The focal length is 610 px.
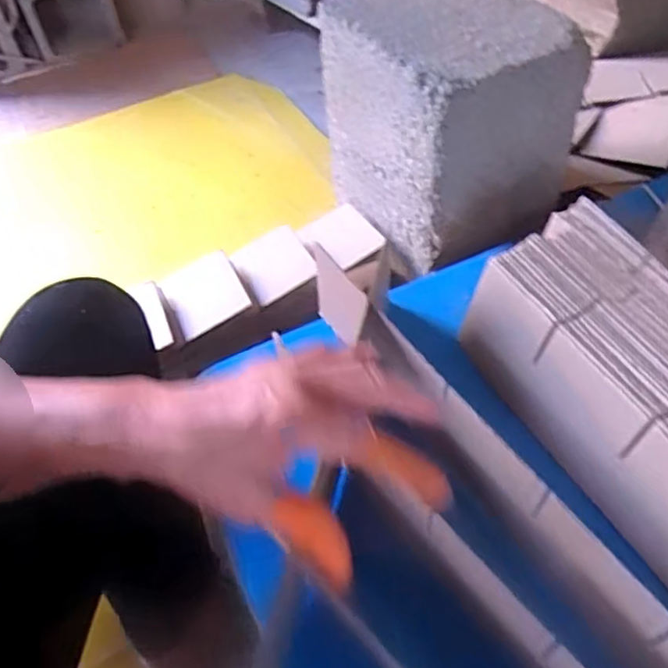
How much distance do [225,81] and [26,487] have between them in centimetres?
124.6

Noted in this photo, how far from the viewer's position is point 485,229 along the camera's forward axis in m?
0.69

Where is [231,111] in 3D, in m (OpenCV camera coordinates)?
(-0.230, -0.500, 1.342)

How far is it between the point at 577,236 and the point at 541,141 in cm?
15.1

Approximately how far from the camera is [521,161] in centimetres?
60.2

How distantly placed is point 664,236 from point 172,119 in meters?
1.13

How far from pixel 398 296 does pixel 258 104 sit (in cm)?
94.1

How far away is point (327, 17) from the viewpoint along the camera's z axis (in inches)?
24.50

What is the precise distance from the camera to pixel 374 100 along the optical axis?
2.032 ft

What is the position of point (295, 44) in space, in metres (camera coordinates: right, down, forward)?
(-0.093, -0.697, 1.424)

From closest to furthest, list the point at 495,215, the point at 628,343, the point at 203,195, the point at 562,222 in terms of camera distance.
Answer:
the point at 628,343 → the point at 562,222 → the point at 495,215 → the point at 203,195

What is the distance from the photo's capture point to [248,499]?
30.3cm

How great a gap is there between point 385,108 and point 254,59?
1010 millimetres

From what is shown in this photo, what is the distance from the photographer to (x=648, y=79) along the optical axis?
0.86 meters

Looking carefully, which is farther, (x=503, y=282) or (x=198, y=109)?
(x=198, y=109)

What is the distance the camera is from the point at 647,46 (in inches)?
38.83

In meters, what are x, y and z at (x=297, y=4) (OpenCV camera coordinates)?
(-0.086, -0.785, 1.402)

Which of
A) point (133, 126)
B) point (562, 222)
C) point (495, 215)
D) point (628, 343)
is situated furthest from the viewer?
point (133, 126)

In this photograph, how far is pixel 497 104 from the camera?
540 millimetres

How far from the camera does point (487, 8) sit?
59.1 cm

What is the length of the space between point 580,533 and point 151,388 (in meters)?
0.26

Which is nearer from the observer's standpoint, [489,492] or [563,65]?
[489,492]

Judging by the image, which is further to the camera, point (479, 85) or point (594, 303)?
point (479, 85)
